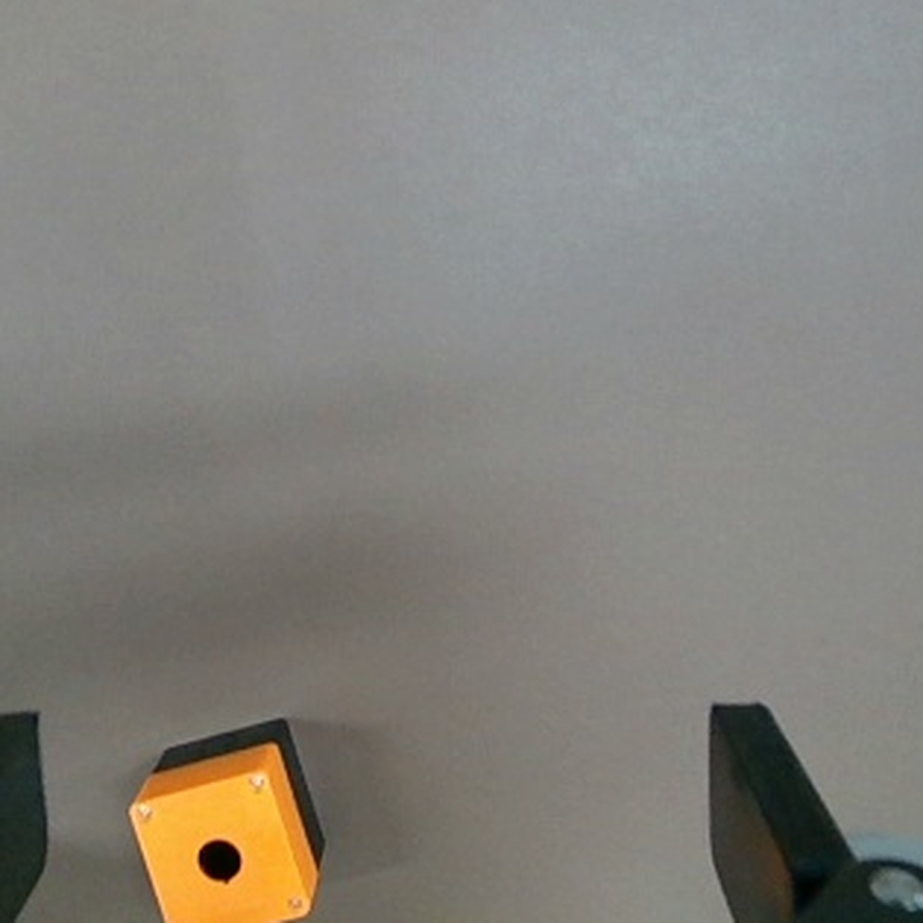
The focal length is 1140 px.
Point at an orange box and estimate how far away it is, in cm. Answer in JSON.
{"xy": [227, 830], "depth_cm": 55.0}
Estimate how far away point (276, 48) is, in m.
0.582
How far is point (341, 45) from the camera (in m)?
0.582
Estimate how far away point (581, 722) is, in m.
0.606
